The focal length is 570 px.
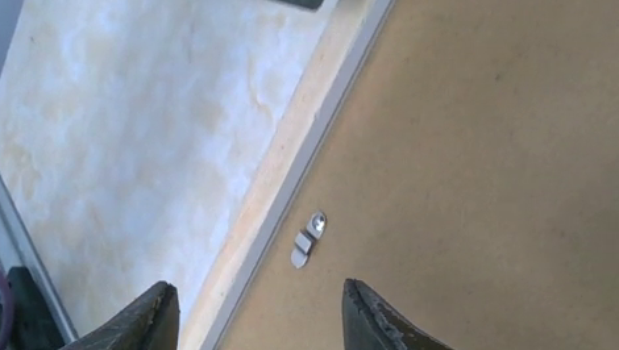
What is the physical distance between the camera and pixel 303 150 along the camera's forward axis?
0.209 m

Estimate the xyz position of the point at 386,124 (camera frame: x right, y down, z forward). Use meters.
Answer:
(0.026, -0.017, 0.196)

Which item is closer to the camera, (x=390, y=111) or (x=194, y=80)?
(x=390, y=111)

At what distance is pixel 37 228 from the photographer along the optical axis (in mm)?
388

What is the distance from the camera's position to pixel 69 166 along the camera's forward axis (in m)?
0.364

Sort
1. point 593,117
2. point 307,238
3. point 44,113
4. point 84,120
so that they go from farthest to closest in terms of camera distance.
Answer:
1. point 44,113
2. point 84,120
3. point 307,238
4. point 593,117

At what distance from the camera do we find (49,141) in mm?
387

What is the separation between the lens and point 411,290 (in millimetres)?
182

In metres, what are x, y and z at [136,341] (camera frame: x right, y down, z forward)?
(-0.031, 0.030, 0.099)

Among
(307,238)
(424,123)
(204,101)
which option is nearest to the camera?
(424,123)

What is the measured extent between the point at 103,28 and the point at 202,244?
16.7cm

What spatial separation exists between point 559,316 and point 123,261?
23.4 cm

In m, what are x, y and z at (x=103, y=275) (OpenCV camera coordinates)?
(-0.121, 0.059, 0.324)

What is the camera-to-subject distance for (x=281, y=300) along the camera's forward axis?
21.9cm

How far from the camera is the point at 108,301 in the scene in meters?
0.317

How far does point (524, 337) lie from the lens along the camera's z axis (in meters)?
0.157

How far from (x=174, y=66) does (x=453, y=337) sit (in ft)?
0.660

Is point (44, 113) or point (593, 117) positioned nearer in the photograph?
point (593, 117)

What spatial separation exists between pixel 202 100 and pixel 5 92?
0.256 metres

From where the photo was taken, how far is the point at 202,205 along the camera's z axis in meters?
0.272

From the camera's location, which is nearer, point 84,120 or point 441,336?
point 441,336

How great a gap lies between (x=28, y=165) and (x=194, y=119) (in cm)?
19.6

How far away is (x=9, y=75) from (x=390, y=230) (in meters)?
0.381
